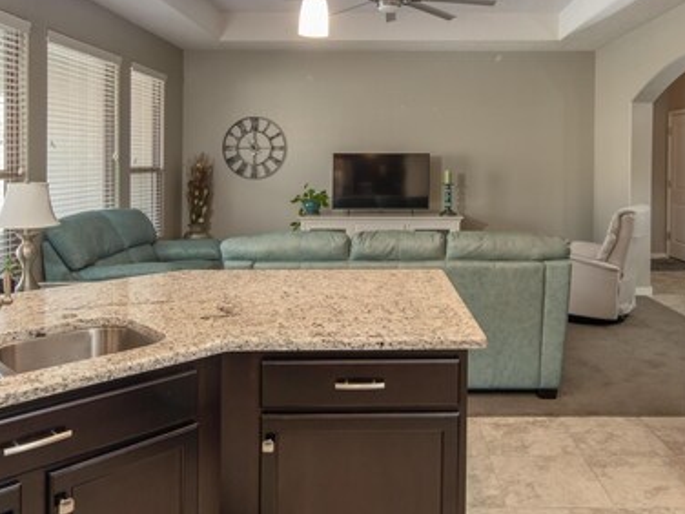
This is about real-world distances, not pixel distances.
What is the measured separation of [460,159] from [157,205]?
333cm

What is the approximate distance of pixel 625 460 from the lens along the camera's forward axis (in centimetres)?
341

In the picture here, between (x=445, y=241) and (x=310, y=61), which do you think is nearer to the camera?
(x=445, y=241)

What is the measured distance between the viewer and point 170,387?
1.95 m

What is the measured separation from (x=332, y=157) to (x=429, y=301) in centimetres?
638

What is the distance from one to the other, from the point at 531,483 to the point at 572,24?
547 cm

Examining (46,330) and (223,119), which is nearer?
(46,330)

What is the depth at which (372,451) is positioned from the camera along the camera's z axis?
2075mm

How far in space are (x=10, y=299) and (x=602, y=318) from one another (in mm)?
5127

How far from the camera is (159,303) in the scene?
2.59 metres

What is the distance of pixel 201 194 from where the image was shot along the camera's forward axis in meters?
8.81

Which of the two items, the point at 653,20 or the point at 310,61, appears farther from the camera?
the point at 310,61

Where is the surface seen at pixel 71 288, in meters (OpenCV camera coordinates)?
(-0.96, 0.12, 2.90)

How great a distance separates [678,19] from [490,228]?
10.5 ft

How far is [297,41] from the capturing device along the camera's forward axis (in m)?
8.23

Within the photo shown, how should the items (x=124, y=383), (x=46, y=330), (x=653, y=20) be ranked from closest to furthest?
(x=124, y=383) < (x=46, y=330) < (x=653, y=20)

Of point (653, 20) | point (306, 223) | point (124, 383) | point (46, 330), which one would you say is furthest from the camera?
point (306, 223)

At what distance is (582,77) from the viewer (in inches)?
334

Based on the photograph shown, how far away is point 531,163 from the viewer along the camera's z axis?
8639mm

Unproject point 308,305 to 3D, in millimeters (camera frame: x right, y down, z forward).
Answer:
(-105, 155, 2496)

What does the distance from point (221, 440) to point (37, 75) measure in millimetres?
4199

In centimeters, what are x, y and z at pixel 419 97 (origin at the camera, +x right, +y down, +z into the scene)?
(88, -181, 872)

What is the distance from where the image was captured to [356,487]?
2.08 m
